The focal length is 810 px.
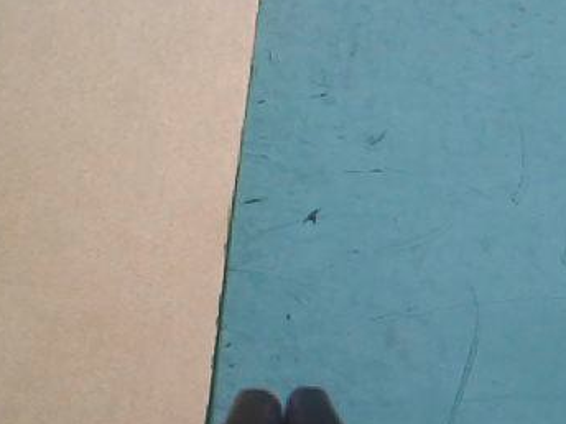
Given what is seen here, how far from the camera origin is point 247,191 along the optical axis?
251 millimetres

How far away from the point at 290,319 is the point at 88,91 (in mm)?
99

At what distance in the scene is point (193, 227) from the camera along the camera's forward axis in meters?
0.246

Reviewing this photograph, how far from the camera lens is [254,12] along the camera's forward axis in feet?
0.894

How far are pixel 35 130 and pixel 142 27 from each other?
4.9cm

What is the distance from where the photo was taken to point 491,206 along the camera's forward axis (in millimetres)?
250

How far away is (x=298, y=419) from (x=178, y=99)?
172mm

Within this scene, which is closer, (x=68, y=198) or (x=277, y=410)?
(x=277, y=410)

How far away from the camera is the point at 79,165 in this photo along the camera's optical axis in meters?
0.252

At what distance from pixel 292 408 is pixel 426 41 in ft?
0.608

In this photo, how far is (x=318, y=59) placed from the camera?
0.876ft

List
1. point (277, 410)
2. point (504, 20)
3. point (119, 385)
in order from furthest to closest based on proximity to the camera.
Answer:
point (504, 20) → point (119, 385) → point (277, 410)

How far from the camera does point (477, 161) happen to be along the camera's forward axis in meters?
0.255

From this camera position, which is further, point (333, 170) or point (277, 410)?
point (333, 170)

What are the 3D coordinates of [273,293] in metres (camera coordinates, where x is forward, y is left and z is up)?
(0.240, 0.003, -0.024)

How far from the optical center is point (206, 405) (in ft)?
0.746

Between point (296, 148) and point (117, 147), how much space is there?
0.056 m

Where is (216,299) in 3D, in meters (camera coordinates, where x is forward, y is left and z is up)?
(0.238, 0.020, -0.026)

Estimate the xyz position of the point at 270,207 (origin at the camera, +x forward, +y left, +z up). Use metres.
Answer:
(0.249, 0.004, 0.001)

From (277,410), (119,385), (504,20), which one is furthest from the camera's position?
(504,20)

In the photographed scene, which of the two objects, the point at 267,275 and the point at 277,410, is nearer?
the point at 277,410

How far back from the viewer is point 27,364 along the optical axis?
0.756ft

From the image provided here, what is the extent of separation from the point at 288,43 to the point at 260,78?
1.6 centimetres
